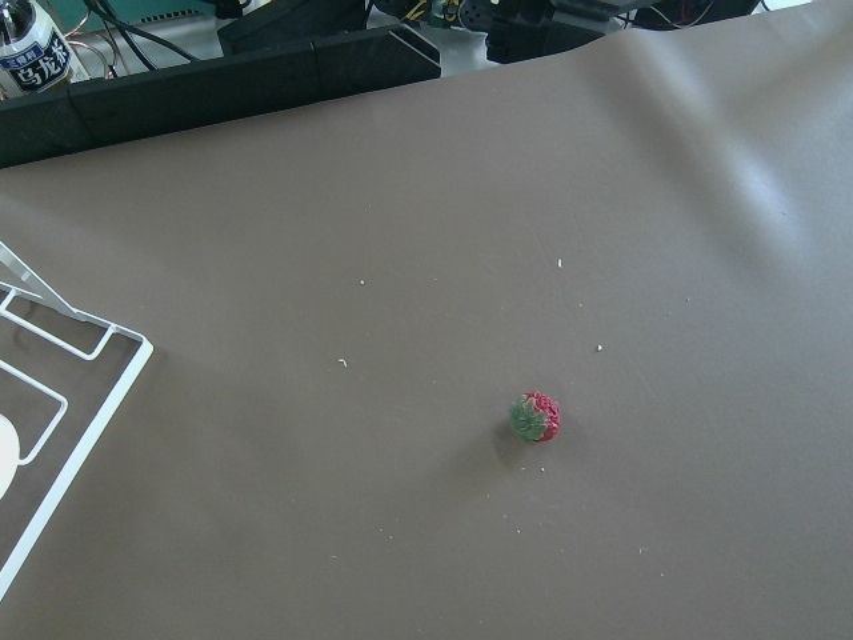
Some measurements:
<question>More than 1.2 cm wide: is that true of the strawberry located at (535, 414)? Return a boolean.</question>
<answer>True</answer>
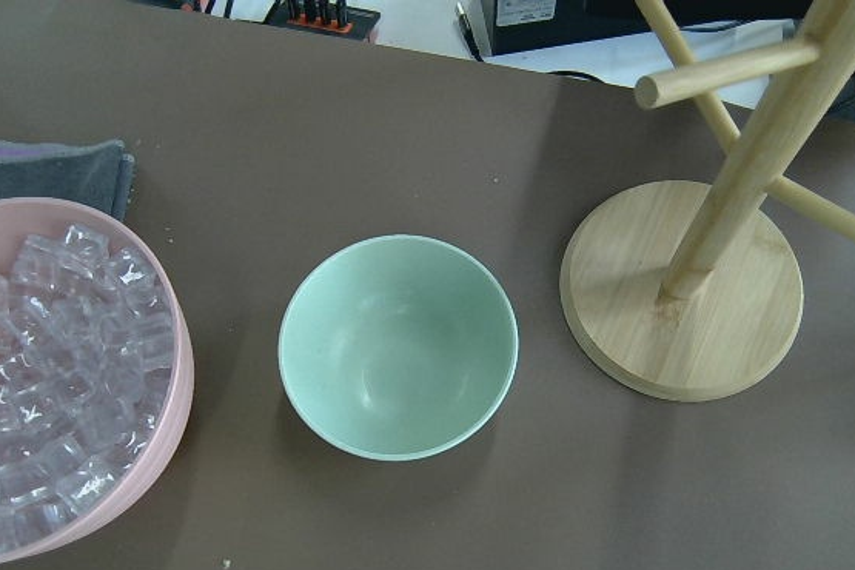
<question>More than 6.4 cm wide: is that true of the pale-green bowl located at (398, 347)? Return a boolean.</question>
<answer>True</answer>
